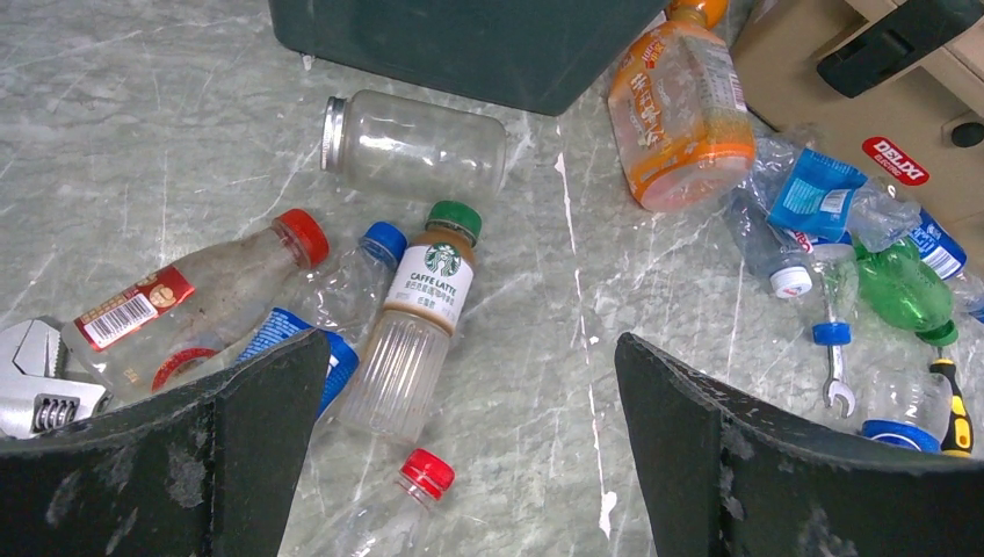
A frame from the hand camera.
Which side edge of the image, left or right, would the white cap at (790, 281) reach if pushed sideways along the longest route out? left
If the gripper moved left, as seen from its wrist camera, would that carry it toward the small orange bottle at (685, 136)? no
Should someone who says the white cap at (790, 281) appears left of the gripper in the wrist camera view be corrected? yes
